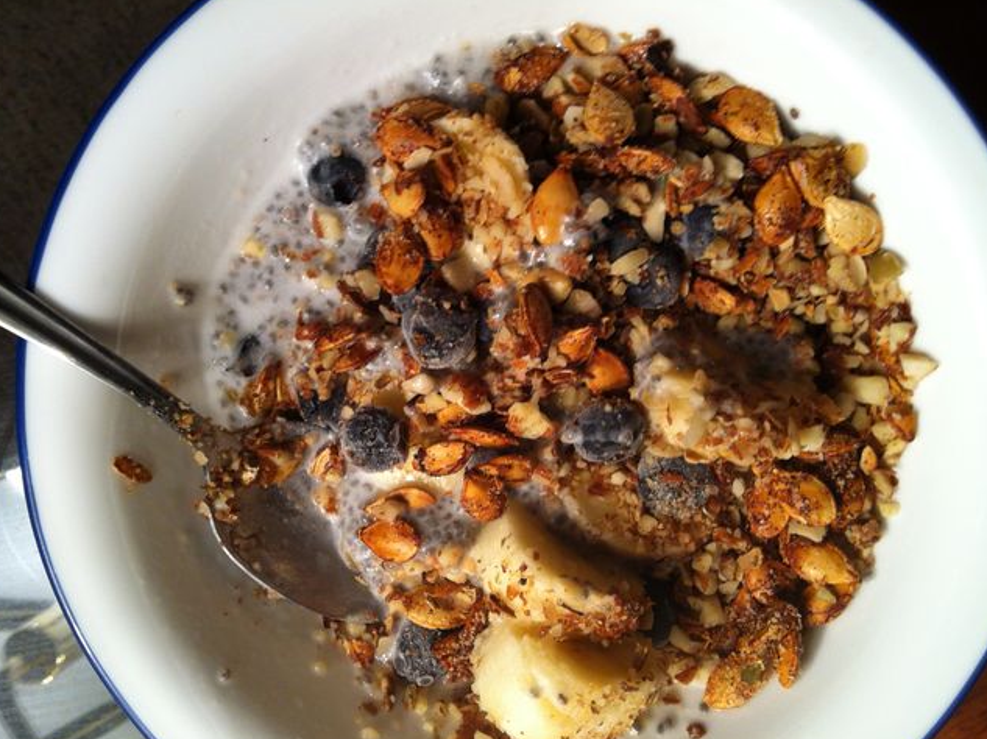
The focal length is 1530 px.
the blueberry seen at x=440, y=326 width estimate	0.015 meters
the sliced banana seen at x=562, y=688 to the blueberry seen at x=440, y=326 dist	0.064 meters
